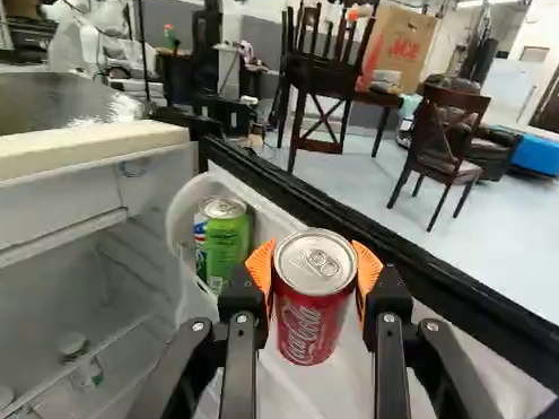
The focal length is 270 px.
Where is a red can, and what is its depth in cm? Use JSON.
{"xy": [315, 262], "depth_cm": 16.9}
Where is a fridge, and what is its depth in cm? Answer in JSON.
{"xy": [70, 224], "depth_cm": 36.1}
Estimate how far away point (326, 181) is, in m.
2.298
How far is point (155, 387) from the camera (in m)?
0.095
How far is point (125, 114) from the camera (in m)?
0.360
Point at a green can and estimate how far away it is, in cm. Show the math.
Position in the image: (228, 218)
Edges: (205, 246), (250, 243)
Size in the image = sqrt((250 - 205)^2 + (246 - 243)^2) = 45 px
Actual size: about 5.4 cm
Distance = focal length * actual size / size in the image = 270 * 5.4 / 45 = 32.4 cm
